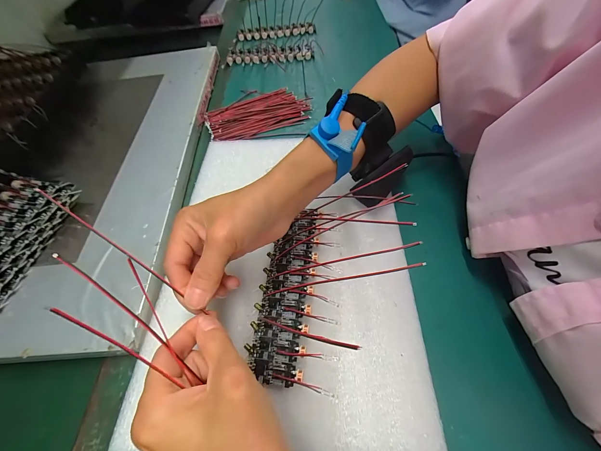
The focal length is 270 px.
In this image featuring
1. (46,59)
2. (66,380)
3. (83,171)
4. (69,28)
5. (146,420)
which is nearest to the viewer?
(146,420)

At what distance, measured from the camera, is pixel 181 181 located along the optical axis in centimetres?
33.1

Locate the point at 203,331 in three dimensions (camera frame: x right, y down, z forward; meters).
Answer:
(-0.059, 0.065, 0.164)

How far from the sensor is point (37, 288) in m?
0.245

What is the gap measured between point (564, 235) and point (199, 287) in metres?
0.240

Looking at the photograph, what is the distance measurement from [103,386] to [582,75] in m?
0.394

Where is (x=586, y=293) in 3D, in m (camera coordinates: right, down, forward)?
(0.173, 0.041, 0.163)

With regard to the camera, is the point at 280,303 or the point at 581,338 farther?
the point at 280,303

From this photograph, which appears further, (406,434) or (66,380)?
(66,380)

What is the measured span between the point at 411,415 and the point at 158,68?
59.0 cm

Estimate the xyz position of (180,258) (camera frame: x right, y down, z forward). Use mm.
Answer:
(-82, 23, 185)

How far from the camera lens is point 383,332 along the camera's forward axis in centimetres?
20.7

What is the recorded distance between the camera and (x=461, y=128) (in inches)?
10.22

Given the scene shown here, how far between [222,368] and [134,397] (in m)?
0.109

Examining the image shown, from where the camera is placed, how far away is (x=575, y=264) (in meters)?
0.172

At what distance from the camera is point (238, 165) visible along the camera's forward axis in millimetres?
328

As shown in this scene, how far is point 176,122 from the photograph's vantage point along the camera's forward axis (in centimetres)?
39.2

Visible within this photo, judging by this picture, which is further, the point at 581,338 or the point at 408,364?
the point at 408,364

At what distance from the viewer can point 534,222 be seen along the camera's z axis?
0.187 meters

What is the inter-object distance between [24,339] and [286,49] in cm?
54.2

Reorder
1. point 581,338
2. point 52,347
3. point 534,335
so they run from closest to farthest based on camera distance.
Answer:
point 581,338
point 534,335
point 52,347

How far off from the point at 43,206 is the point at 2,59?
1.243 feet

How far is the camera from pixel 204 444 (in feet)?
0.391
